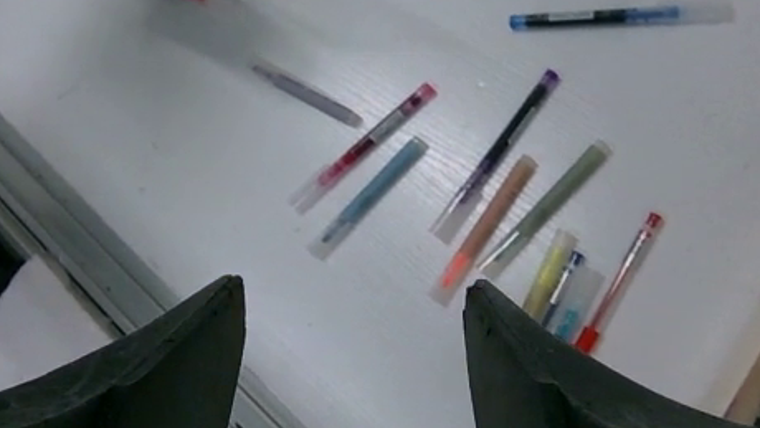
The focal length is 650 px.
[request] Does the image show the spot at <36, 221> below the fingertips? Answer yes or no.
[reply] No.
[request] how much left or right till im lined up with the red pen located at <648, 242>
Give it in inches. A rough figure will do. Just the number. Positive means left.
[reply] -7
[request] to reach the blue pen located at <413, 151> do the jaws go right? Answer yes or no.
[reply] Yes.
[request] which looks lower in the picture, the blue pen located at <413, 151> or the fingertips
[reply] The fingertips.
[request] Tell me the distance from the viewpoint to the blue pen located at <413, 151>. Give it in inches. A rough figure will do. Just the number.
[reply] 19
